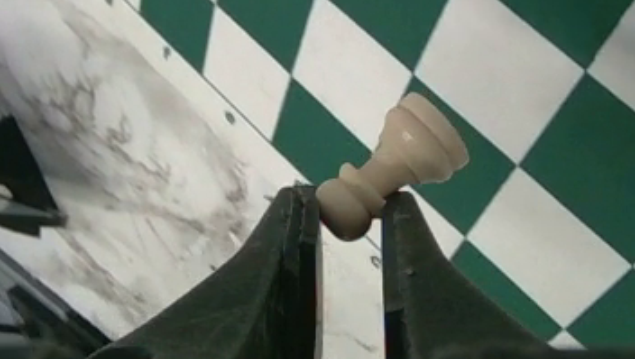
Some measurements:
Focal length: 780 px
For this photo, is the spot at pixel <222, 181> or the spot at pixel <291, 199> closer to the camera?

The spot at pixel <291, 199>

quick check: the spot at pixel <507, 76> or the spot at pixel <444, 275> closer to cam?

The spot at pixel <444, 275>

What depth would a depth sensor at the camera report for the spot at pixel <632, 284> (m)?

Around 0.19 meters

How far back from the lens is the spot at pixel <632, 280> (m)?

Around 0.19 meters

